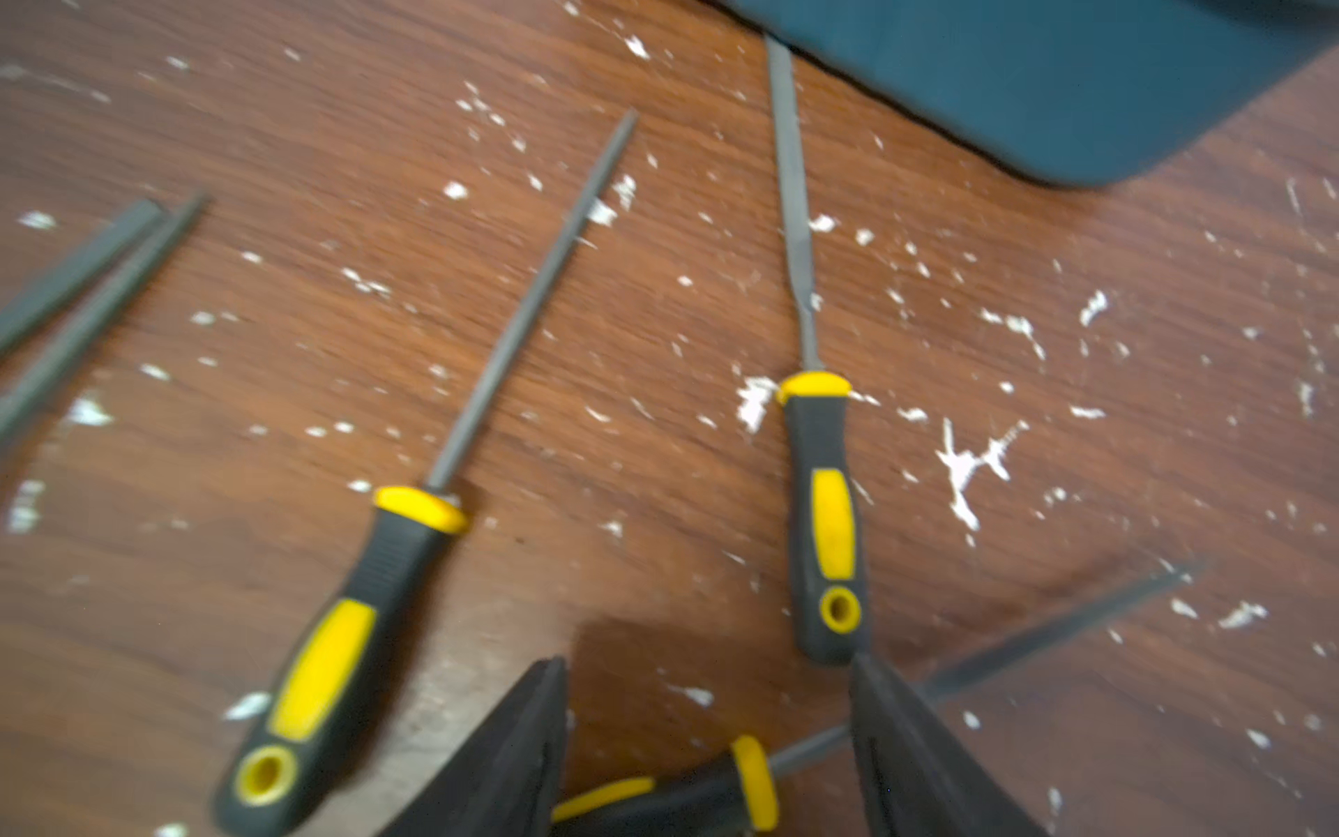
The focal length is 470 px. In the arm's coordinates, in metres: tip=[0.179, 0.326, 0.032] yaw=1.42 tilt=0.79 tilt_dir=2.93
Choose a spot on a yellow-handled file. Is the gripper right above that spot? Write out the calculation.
Yellow-handled file: at (680, 794)
Going straight down, the gripper lands at: (678, 676)
Offset right in the picture ≈ 0.001 m
Offset up in the picture ≈ -0.019 m
Picture right, in the arm's axes = (cos(yaw), sin(yaw)) = (cos(1.42), sin(1.42)) = (0.150, 0.989)
Picture up, in the arm's axes = (-sin(yaw), cos(yaw)) = (-0.989, 0.150)
Move = offset right × picture right + offset up × picture up = 0.001 × (0.150, 0.989) + (-0.019) × (-0.989, 0.150) = (0.019, -0.002) m
New position = tip + move = (0.179, 0.326) + (0.019, -0.002) = (0.198, 0.324) m
Length of the move = √(0.019² + (-0.002)²) = 0.019 m
Lined up (within 0.02 m)? 0.019 < 0.02, so yes
